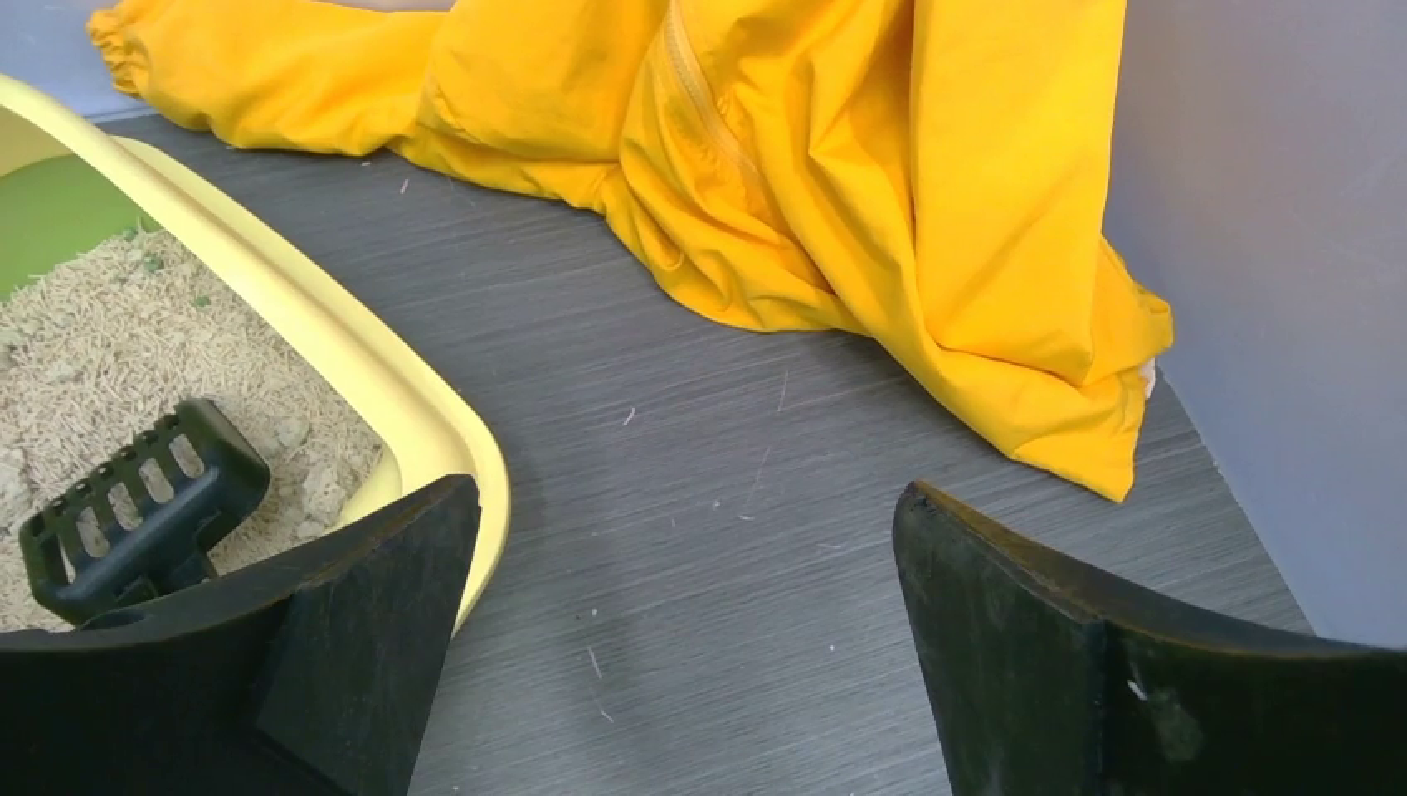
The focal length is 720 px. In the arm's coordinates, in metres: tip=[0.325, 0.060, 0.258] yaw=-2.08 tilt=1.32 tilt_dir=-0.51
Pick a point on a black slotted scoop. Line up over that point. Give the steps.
Black slotted scoop: at (133, 539)
Spot straight below the gripper: (683, 648)
Offset right in the image ≈ -0.234 m
Offset up in the image ≈ 0.033 m
Image right, in the arm's axes = (cos(yaw), sin(yaw)) = (cos(-2.08), sin(-2.08)) = (-0.487, -0.873)
Image up, in the arm's axes = (-sin(yaw), cos(yaw)) = (0.873, -0.487)
Move = offset right × image right + offset up × image up = -0.234 × (-0.487, -0.873) + 0.033 × (0.873, -0.487) = (0.143, 0.188) m
Goal = tip + move = (0.325, 0.060) + (0.143, 0.188) = (0.468, 0.248) m
Distance to move = √(0.143² + 0.188²) = 0.236 m
Lined up already (within 0.02 m)? 0.236 ≥ 0.02, so no
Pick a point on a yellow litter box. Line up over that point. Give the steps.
Yellow litter box: at (130, 181)
Spot straight below the gripper: (683, 648)
Offset right in the image ≈ -0.230 m
Offset up in the image ≈ 0.165 m
Image right, in the arm's axes = (cos(yaw), sin(yaw)) = (cos(-2.08), sin(-2.08)) = (-0.487, -0.873)
Image up, in the arm's axes = (-sin(yaw), cos(yaw)) = (0.873, -0.487)
Move = offset right × image right + offset up × image up = -0.230 × (-0.487, -0.873) + 0.165 × (0.873, -0.487) = (0.256, 0.120) m
Goal = tip + move = (0.325, 0.060) + (0.256, 0.120) = (0.581, 0.180) m
Distance to move = √(0.256² + 0.120²) = 0.283 m
Lined up already (within 0.02 m)? 0.283 ≥ 0.02, so no
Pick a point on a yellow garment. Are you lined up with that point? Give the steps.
Yellow garment: at (833, 153)
Spot straight below the gripper: (683, 648)
Offset right in the image ≈ 0.078 m
Offset up in the image ≈ 0.230 m
Image right, in the arm's axes = (cos(yaw), sin(yaw)) = (cos(-2.08), sin(-2.08)) = (-0.487, -0.873)
Image up, in the arm's axes = (-sin(yaw), cos(yaw)) = (0.873, -0.487)
Move = offset right × image right + offset up × image up = 0.078 × (-0.487, -0.873) + 0.230 × (0.873, -0.487) = (0.163, -0.180) m
Goal = tip + move = (0.325, 0.060) + (0.163, -0.180) = (0.488, -0.120) m
Distance to move = √(0.163² + (-0.180)²) = 0.243 m
Lined up (within 0.02 m)? 0.243 ≥ 0.02, so no
